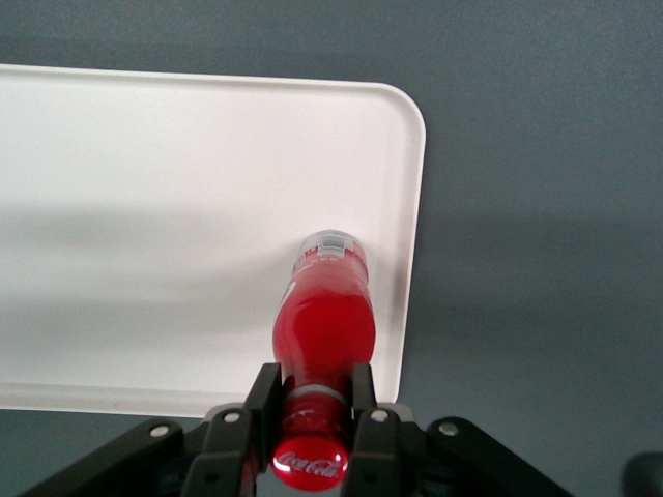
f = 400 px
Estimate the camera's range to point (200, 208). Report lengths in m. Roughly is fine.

0.29 meters

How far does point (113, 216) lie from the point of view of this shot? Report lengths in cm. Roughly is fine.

29 centimeters

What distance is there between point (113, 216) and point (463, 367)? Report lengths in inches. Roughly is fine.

12 inches

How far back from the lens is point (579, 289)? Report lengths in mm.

313 millimeters

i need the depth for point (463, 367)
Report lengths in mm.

333 millimeters

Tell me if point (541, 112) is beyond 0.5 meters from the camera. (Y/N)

N

